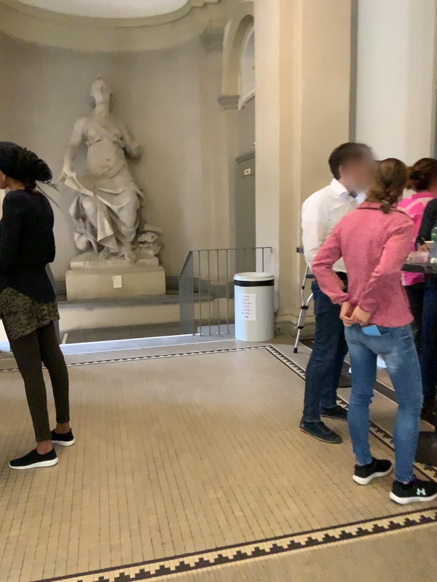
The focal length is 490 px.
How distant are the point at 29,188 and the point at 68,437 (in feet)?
4.69

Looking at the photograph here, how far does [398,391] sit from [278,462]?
0.82 m

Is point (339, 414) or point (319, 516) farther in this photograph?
point (339, 414)

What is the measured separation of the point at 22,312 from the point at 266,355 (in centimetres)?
265

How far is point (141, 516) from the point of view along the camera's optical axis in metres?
2.27

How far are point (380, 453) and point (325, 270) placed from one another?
1.15 meters

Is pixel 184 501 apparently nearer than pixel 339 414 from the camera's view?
Yes

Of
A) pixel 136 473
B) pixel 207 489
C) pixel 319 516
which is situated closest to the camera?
pixel 319 516

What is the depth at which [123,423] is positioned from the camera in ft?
10.8

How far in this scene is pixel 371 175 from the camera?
2.31 m

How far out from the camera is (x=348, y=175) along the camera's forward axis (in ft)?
8.13

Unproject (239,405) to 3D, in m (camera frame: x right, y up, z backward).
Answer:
(0.15, -0.84, -3.56)

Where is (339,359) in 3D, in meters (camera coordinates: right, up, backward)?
(0.75, -0.43, -3.01)

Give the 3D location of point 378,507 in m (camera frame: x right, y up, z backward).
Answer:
(0.76, -1.03, -2.30)

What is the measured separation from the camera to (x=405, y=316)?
2.29 metres

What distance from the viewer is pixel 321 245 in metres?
2.44

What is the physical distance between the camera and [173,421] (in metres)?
3.30

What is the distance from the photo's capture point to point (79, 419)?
11.1 feet

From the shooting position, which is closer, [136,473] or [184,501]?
[184,501]

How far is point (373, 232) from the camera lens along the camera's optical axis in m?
2.26

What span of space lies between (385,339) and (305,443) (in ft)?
3.20

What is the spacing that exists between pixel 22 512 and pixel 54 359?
86cm

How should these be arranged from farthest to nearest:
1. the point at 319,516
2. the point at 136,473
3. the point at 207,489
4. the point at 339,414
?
the point at 339,414 > the point at 136,473 > the point at 207,489 > the point at 319,516
